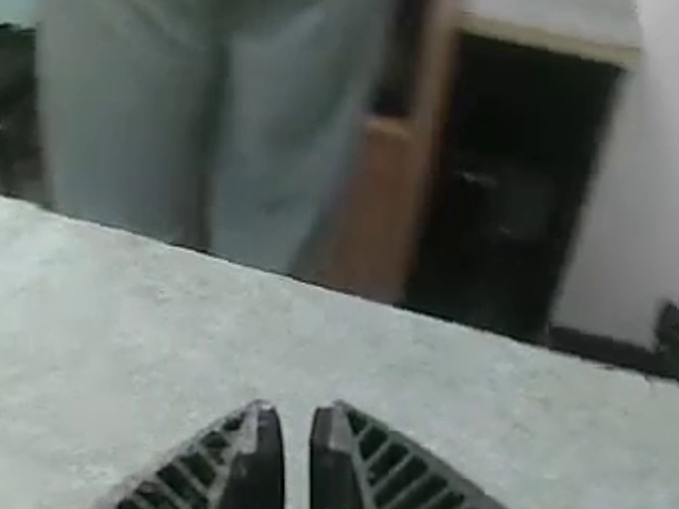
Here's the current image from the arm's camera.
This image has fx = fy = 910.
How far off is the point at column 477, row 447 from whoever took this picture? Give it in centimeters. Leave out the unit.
48.7
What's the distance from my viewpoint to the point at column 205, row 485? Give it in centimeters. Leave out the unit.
11.0
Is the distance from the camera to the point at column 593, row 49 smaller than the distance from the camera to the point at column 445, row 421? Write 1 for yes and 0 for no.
0
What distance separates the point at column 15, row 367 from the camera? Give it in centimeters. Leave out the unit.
47.6
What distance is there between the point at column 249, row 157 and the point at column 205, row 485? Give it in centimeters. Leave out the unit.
87.3
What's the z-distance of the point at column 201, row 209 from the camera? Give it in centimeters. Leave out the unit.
102.7
